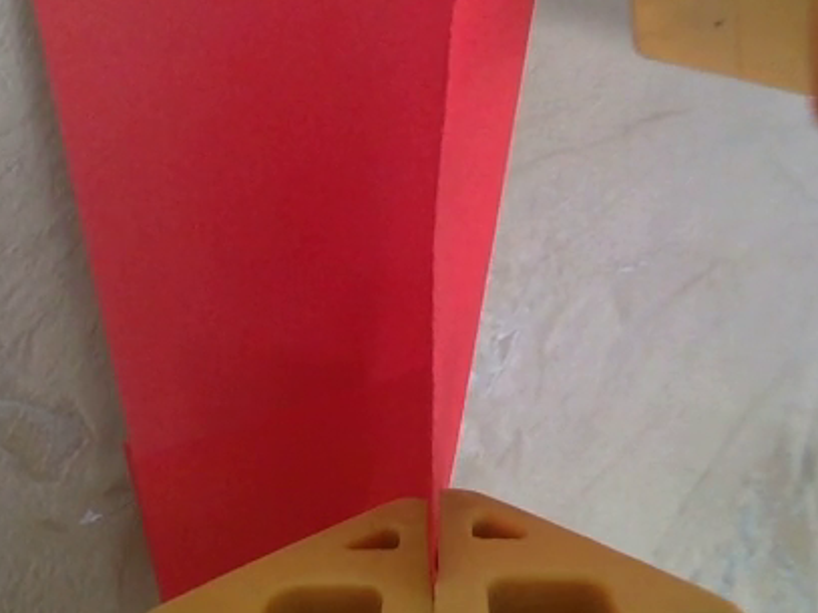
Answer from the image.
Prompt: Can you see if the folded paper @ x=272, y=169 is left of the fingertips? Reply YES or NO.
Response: YES.

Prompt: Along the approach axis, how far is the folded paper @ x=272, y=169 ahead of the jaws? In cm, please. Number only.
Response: 3.9

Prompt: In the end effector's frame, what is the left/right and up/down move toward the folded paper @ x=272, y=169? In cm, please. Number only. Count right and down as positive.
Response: -2.3, -3.1

